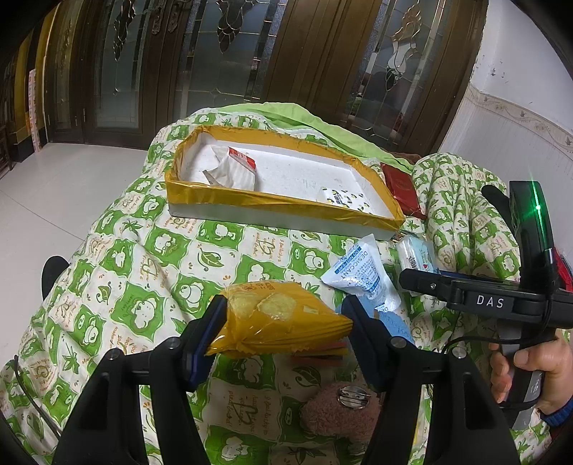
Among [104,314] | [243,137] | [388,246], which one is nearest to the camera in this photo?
[104,314]

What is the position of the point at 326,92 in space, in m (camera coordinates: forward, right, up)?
(0.886, 0.201, 0.726)

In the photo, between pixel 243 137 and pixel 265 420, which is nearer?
pixel 265 420

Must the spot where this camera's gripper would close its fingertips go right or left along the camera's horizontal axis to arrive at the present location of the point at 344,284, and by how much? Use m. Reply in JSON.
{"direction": "right", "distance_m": 0.055}

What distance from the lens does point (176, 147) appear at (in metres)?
0.323

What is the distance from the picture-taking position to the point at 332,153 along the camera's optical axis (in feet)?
1.248

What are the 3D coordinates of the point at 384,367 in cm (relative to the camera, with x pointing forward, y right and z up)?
(6.1, 3.4, -4.4)

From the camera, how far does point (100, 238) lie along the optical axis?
0.583 feet

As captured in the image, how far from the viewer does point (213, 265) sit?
18.9cm

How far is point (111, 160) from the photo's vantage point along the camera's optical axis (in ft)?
3.368

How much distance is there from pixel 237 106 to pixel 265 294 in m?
0.475

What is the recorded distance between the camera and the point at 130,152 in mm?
1121

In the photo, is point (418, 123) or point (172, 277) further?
point (418, 123)

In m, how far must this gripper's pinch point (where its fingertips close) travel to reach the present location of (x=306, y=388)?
0.077

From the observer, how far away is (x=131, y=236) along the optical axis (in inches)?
6.84

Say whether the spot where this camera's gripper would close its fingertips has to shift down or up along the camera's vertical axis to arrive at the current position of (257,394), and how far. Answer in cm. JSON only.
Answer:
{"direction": "down", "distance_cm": 7.2}

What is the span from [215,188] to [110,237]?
12.9 cm

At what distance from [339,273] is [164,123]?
1.380 m

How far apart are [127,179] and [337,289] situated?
123.5 cm

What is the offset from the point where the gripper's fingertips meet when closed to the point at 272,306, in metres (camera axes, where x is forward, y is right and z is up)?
(-0.035, -0.006, 0.005)

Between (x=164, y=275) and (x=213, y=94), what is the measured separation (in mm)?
1165

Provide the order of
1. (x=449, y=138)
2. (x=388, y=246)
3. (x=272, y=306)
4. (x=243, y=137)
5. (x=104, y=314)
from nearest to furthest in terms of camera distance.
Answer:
(x=272, y=306)
(x=104, y=314)
(x=388, y=246)
(x=243, y=137)
(x=449, y=138)

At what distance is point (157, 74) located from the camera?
0.830 m

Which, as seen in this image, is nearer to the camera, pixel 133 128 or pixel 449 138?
pixel 449 138

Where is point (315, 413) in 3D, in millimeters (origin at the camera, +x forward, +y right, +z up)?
(110, 19, -113)

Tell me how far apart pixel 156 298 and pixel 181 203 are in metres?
0.100

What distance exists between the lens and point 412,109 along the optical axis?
0.856 metres
